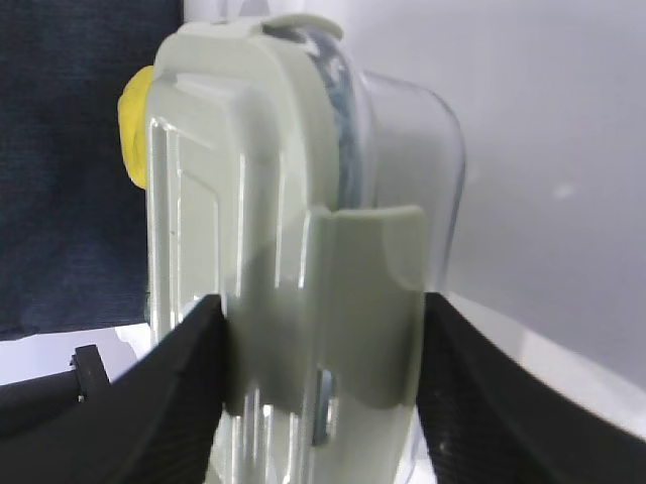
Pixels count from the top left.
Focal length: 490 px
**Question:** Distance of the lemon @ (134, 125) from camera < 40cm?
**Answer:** Yes.

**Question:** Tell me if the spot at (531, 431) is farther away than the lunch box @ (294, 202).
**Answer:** No.

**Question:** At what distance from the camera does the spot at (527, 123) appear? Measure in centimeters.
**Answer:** 11.4cm.

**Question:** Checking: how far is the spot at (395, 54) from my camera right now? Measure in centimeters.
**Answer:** 14.7cm.

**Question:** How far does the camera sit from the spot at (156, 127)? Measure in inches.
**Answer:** 5.7in.

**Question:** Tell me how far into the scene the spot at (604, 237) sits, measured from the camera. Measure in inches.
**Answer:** 4.1in.

